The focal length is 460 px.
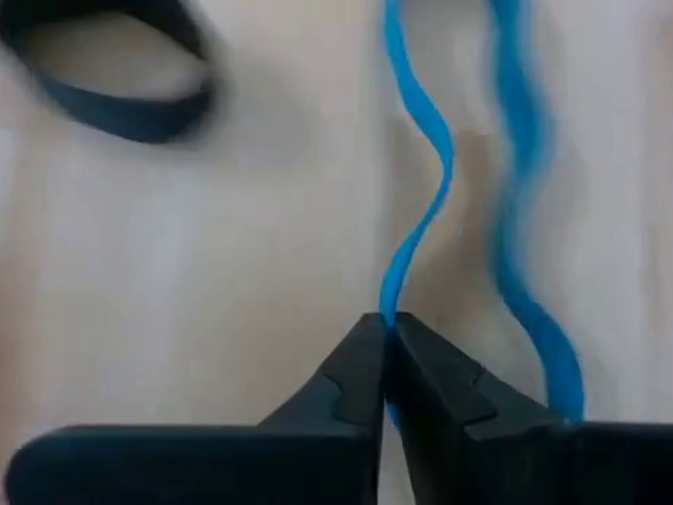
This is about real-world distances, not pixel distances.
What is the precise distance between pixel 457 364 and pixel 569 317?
64 mm

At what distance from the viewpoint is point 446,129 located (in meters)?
0.125

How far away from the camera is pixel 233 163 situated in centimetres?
11.5

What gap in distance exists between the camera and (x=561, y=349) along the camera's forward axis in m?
0.120

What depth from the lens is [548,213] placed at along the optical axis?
0.127 metres

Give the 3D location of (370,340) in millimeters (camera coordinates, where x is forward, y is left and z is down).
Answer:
(88, -7, 17)

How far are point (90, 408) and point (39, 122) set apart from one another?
0.068 m

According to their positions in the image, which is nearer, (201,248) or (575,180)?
(201,248)

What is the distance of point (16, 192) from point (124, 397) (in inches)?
2.10

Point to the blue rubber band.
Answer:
(403,264)

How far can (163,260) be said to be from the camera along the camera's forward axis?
0.109 m

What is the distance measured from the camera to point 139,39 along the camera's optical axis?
0.380 feet

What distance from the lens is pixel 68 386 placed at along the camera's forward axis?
0.332 ft

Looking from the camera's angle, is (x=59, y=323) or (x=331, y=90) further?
(x=331, y=90)

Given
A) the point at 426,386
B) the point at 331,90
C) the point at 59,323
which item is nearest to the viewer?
the point at 426,386

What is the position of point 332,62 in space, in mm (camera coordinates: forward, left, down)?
(124, 1, -52)

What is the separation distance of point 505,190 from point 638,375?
0.064m

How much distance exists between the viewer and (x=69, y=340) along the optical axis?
0.337 ft
